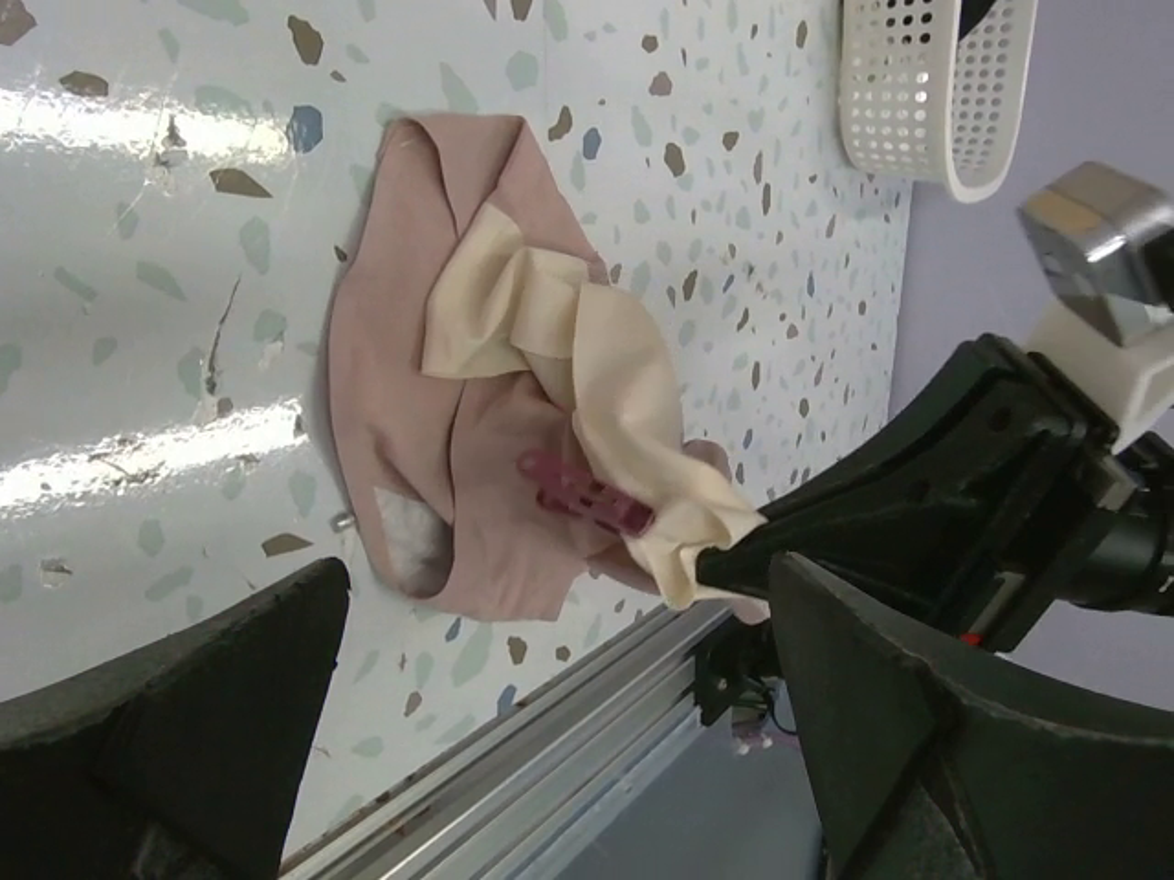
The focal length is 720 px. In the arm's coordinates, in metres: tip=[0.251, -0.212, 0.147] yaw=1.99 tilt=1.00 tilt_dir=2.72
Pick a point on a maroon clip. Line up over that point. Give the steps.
Maroon clip: pixel (569, 490)
Going straight down, the gripper lands at: (248, 451)
Error right in the image ≈ 0.099 m
Error up in the image ≈ -0.026 m
Image right, in the arm's axes = (cos(yaw), sin(yaw)) = (cos(1.99), sin(1.99)) = (-0.407, 0.913)
Image up, in the arm's axes = (-sin(yaw), cos(yaw)) = (-0.913, -0.407)
Move = error right × image right + error up × image up = 0.099 × (-0.407, 0.913) + (-0.026) × (-0.913, -0.407) = (-0.017, 0.101) m
Target = tip + move = (0.251, -0.212) + (-0.017, 0.101) = (0.234, -0.111) m
Distance to move = √((-0.017)² + 0.101²) = 0.102 m
Lined up before moving (within 0.02 m)? 0.102 ≥ 0.02, so no
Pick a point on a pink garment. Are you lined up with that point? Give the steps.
Pink garment: pixel (437, 440)
Going straight down, the gripper lands at: (248, 451)
Error right in the image ≈ 0.075 m
Error up in the image ≈ -0.009 m
Image right, in the arm's axes = (cos(yaw), sin(yaw)) = (cos(1.99), sin(1.99)) = (-0.407, 0.913)
Image up, in the arm's axes = (-sin(yaw), cos(yaw)) = (-0.913, -0.407)
Move = error right × image right + error up × image up = 0.075 × (-0.407, 0.913) + (-0.009) × (-0.913, -0.407) = (-0.022, 0.072) m
Target = tip + move = (0.251, -0.212) + (-0.022, 0.072) = (0.229, -0.140) m
Distance to move = √((-0.022)² + 0.072²) = 0.075 m
Lined up (within 0.02 m)? 0.075 ≥ 0.02, so no
